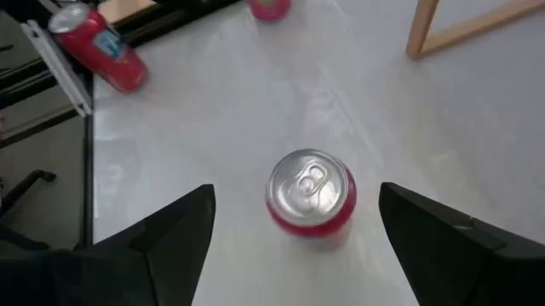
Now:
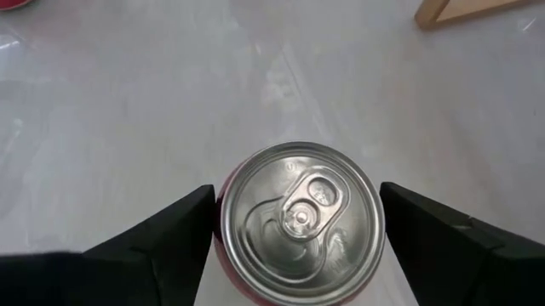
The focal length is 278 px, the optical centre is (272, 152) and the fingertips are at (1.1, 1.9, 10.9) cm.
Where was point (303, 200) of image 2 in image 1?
[307, 177]
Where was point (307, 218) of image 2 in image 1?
[310, 185]
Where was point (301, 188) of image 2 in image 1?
[306, 171]
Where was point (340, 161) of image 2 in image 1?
[325, 156]
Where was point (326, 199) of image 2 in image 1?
[319, 175]
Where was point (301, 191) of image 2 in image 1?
[306, 173]
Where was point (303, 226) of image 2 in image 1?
[308, 188]
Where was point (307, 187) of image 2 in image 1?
[309, 170]
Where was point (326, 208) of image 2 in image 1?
[319, 179]
